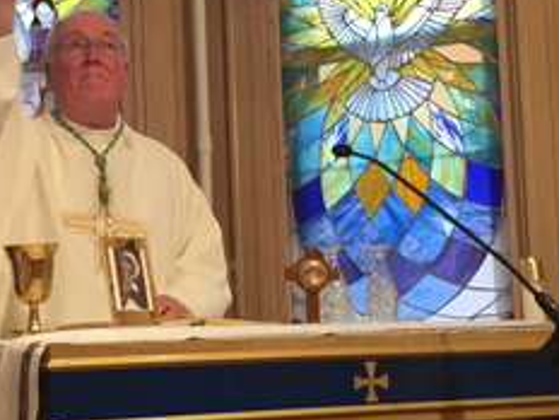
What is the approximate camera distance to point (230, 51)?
475 centimetres

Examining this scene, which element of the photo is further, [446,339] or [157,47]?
[157,47]

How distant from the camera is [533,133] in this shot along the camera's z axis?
4.16m

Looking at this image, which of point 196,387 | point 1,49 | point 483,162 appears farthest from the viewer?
point 483,162

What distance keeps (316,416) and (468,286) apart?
6.95 ft

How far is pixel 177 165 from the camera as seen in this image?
3938mm

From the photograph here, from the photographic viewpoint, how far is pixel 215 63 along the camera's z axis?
478 centimetres

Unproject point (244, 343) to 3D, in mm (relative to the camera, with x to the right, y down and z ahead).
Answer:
(-74, 281, 2325)

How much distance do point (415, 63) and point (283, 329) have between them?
2.28m

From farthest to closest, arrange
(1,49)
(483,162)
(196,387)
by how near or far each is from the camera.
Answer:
(483,162), (1,49), (196,387)

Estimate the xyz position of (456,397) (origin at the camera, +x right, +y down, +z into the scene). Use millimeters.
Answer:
(399, 427, 2599)

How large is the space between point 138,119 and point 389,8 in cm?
114

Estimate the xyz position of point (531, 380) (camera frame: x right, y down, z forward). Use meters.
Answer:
(0.59, 0.40, 2.72)

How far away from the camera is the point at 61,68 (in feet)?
12.4

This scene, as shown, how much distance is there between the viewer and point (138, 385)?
2.19m

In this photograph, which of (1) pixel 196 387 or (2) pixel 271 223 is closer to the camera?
(1) pixel 196 387

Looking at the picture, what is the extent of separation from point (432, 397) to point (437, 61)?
2.26 meters

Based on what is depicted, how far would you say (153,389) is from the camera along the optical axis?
86.7 inches

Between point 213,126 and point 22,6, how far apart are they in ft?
3.12

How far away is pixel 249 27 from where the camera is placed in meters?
4.78

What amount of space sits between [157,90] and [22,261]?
2179 millimetres

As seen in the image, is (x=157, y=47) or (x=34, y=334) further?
(x=157, y=47)

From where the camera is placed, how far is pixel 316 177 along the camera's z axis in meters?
4.71
